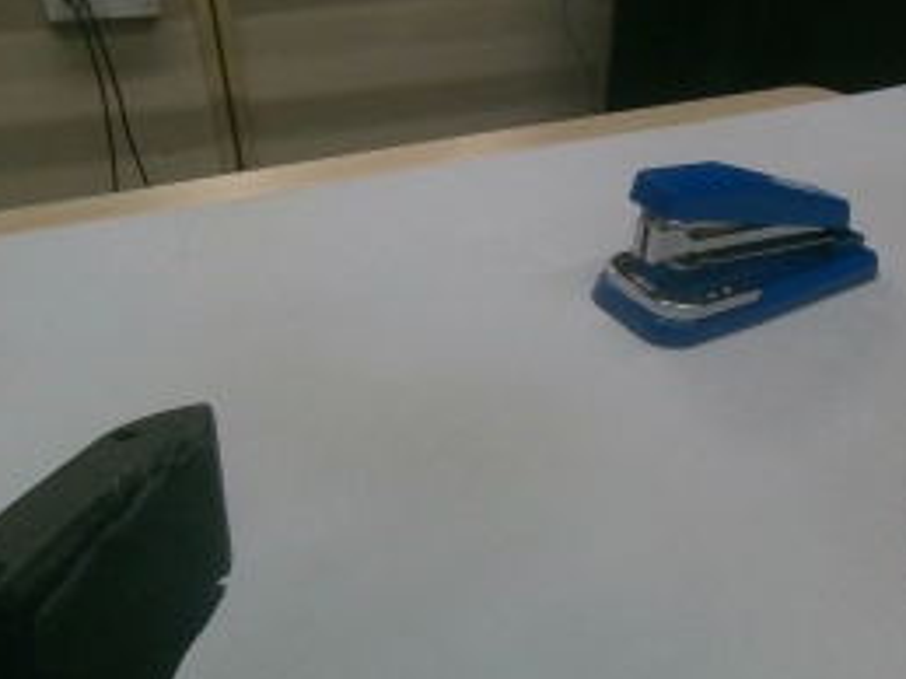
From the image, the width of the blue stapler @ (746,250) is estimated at 66 mm.
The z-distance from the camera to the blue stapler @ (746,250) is 315 mm.
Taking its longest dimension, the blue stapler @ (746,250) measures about 113 mm.
